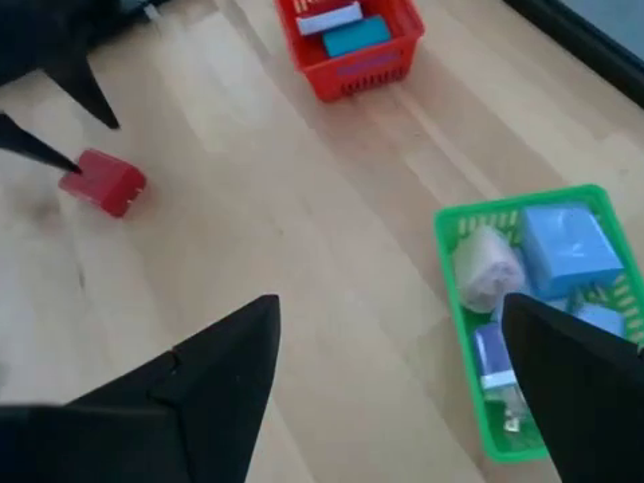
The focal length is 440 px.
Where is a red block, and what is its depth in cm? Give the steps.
Position in the image: (108, 181)
Edge pixels: (91, 203), (116, 157)
Apparent size = sqrt((116 - 91)**2 + (203 - 157)**2) = 52 px
True size ~ 4.6 cm
Distance = focal length * true size / apparent size = 440 * 4.6 / 52 = 38.9 cm
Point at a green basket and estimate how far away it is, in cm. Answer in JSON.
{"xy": [640, 303], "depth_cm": 25.5}
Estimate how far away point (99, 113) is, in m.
0.346
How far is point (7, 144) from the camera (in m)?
0.291
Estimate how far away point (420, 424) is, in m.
0.291
